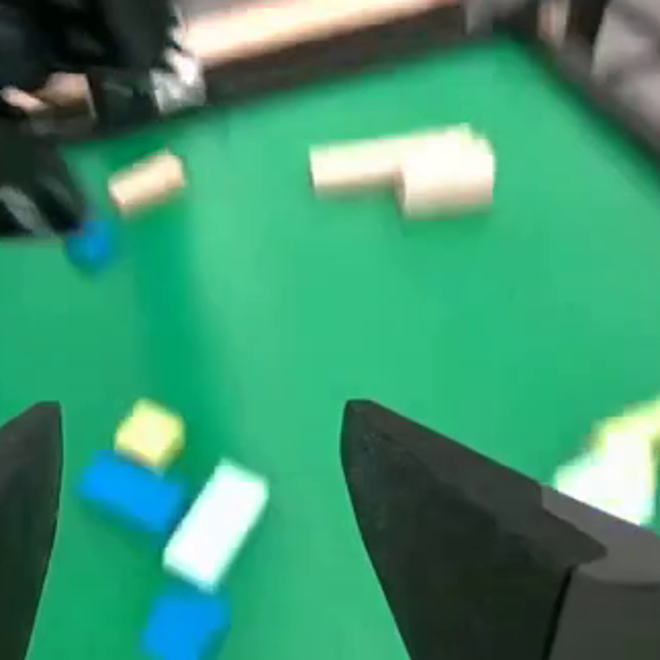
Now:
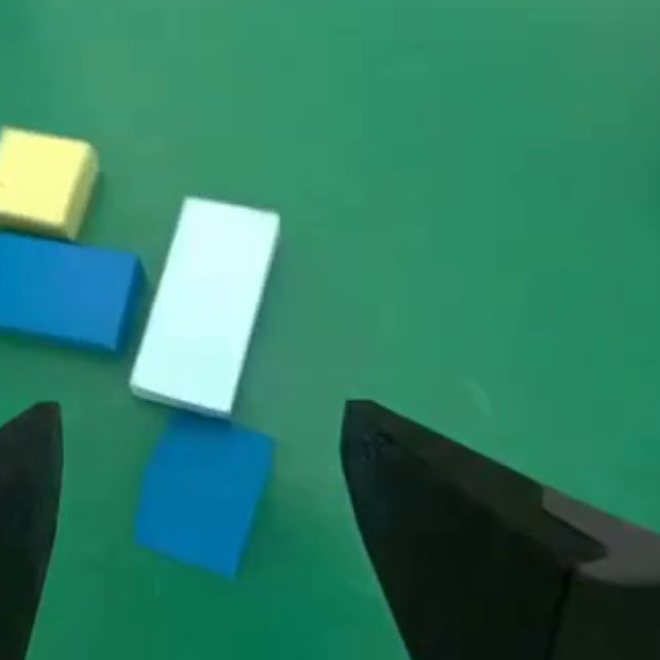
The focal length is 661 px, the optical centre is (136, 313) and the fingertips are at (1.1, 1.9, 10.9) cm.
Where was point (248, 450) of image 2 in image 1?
[215, 611]
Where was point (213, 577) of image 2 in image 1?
out of view
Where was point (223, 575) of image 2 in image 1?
out of view
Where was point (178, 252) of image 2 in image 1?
[207, 489]
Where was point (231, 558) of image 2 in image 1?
out of view
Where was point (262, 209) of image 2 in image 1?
[260, 473]
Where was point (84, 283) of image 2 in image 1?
[156, 494]
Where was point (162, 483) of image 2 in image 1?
[164, 615]
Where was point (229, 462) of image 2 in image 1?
[204, 615]
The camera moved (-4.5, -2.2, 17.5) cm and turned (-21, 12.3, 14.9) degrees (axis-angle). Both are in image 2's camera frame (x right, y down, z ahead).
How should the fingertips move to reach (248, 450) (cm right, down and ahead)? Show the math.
Match in image 1: (215, 611)
Lens distortion: small
With the camera's turn undone = (215, 611) rotated by (21, -12.3, -14.9) degrees = (109, 342)
Disparity in x = 109 − 248 = -139 px
Pixels from centre = 109 − 136 = -27 px
Depth = (focal length × move right − pixels from centre × move ahead) ÷ disparity = (661 × (-4.5) − (-27) × 17.5) ÷ (-139) = (-2974.5 − (-472.5)) ÷ (-139) = -2502 ÷ (-139) = 18.0 cm
Right of the camera = (x − centre x) × depth ÷ focal length = (248 − 136) × 18.0 ÷ 661 = 3.0 cm
Down from the camera = (y − centre y) × depth ÷ focal length = (450 − 313) × 18.0 ÷ 661 = 3.7 cm
From the fingertips = (right, down, depth) − fingertips = (3.0, 3.7, 18.0) − (1.1, 1.9, 10.9) = (1.9, 1.8, 7.1) cm
If I closed now, would that point be between the fingertips? no
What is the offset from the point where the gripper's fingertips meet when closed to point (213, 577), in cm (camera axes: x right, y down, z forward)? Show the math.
Match in image 1: out of view, so can't triangulate
Depth ≈ 17.9 cm
Right of the camera = (x − centre x) × depth ÷ focal length = (213 − 136) × 17.9 ÷ 661 = 2.1 cm
Down from the camera = (y − centre y) × depth ÷ focal length = (577 − 313) × 17.9 ÷ 661 = 7.1 cm
From the fingertips = (right, down, depth) − fingertips = (2.1, 7.1, 17.9) − (1.1, 1.9, 10.9) = (1.0, 5.2, 7.0) cm
If I closed now, would that point be between the fingertips? no
